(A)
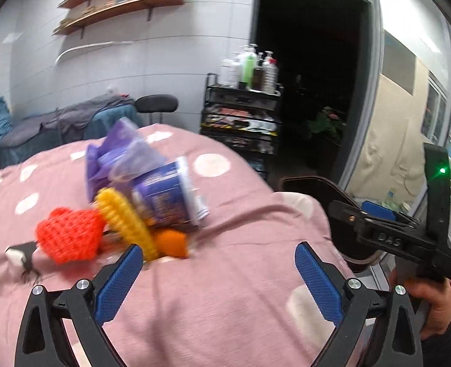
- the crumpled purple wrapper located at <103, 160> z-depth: 20 centimetres
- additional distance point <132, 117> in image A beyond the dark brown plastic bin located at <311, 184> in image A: 58 centimetres
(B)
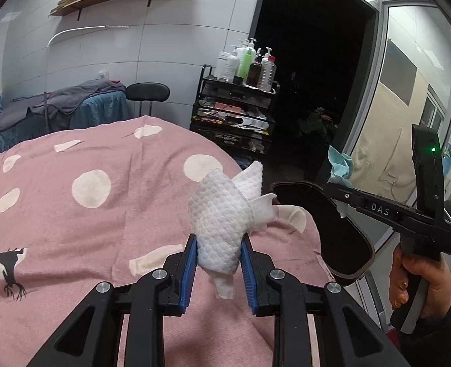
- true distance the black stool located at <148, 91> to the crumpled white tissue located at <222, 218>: 127 centimetres
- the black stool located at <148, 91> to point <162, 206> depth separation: 81 centimetres
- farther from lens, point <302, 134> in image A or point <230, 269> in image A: point <302, 134> in image A
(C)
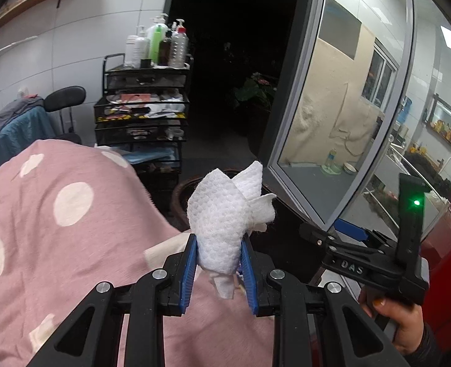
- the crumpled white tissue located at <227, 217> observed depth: 12 centimetres
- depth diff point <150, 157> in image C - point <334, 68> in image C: -54 centimetres
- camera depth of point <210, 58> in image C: 294 centimetres
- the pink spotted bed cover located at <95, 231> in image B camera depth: 21 centimetres
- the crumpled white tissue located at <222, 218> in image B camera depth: 12 centimetres
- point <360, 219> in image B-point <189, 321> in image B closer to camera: point <189, 321> in image B
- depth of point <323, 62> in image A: 196 centimetres
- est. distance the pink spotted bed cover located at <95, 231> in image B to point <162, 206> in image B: 11 centimetres
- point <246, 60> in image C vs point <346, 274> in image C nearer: point <346, 274> in image C
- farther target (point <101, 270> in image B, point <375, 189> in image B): point <375, 189> in image B
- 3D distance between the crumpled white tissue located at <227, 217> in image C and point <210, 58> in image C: 367 centimetres
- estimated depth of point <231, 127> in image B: 71 centimetres
